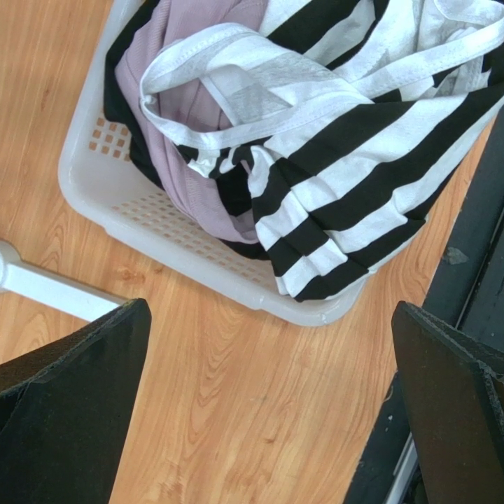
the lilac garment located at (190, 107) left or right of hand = left
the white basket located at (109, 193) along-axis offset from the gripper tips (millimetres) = 207
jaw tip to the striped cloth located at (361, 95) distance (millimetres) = 148
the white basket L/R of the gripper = left
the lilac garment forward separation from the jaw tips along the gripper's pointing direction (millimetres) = 191
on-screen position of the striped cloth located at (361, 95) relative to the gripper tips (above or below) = above
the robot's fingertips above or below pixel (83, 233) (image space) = below
